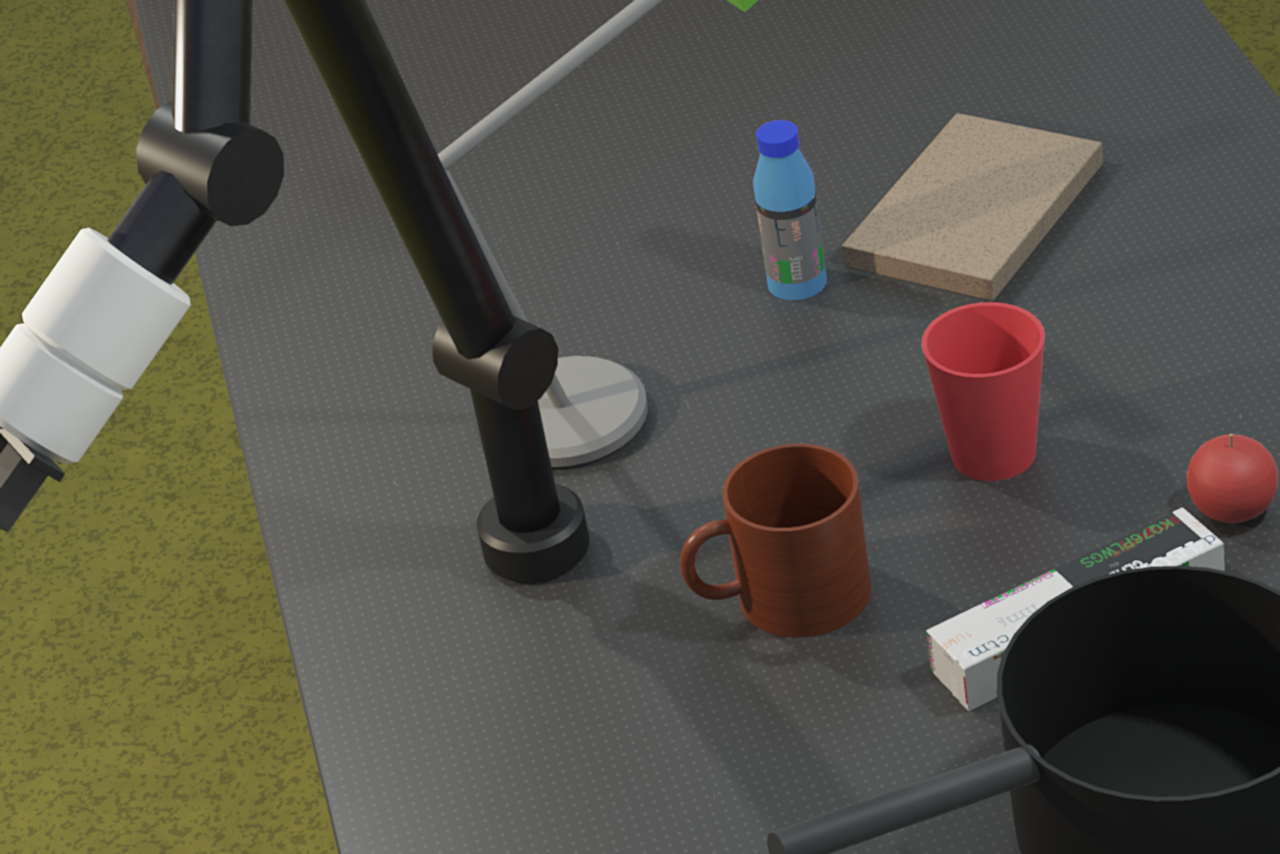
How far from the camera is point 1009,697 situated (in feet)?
6.220

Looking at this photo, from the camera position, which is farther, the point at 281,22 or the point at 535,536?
the point at 281,22

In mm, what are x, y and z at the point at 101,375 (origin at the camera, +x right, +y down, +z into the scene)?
(-300, -29, 1762)

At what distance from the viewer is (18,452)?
175.7cm

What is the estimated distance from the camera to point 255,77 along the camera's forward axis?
9.050ft

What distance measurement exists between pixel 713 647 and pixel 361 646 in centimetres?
24.4

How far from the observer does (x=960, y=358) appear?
2199mm

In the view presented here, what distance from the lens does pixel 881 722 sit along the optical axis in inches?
79.52

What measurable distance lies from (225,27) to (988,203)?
0.829 m

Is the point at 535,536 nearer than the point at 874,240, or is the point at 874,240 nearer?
the point at 535,536

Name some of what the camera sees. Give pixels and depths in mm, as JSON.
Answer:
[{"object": "bottle", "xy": [788, 214], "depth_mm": 2341}, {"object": "mug", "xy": [795, 561], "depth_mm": 2052}]

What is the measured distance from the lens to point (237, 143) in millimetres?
1756

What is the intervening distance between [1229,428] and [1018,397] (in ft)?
0.545

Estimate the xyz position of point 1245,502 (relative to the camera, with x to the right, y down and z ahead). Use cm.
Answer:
(40.0, 5.0, 208.9)

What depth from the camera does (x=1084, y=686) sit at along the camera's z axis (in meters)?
1.968

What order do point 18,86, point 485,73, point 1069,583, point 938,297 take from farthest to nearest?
point 18,86 → point 485,73 → point 938,297 → point 1069,583

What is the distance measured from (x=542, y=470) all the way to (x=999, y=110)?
615mm

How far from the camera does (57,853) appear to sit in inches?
122.01
